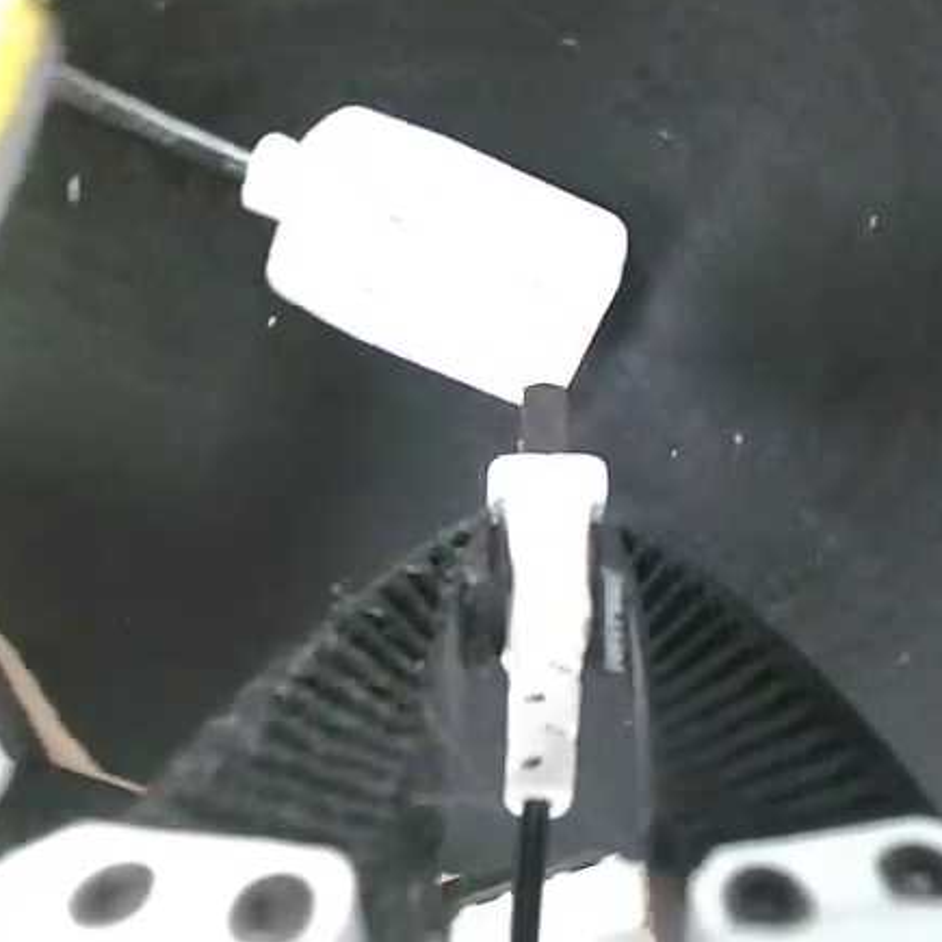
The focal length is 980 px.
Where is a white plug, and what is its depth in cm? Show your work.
Position in the image: (425, 247)
Endpoints: (247, 166), (596, 327)
Span in the image = √((596 − 247)² + (327 − 166)²) = 384 px
Real span ≈ 5.7 cm
Depth = focal length × real span ÷ span in the image = 980 × 5.7 ÷ 384 = 14.5 cm
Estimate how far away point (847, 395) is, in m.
0.172
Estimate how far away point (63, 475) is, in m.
0.188
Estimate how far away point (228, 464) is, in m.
0.185
